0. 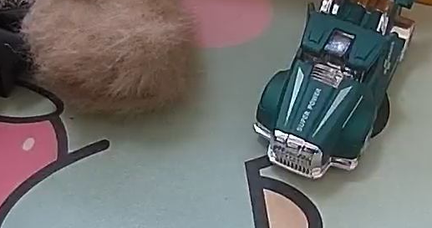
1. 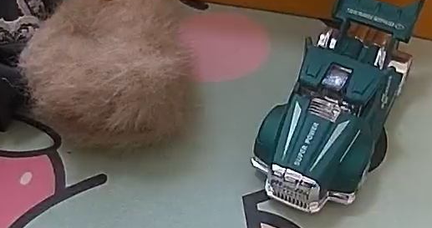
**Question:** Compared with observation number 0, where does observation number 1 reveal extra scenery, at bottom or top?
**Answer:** top

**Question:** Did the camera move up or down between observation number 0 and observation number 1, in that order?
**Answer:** up

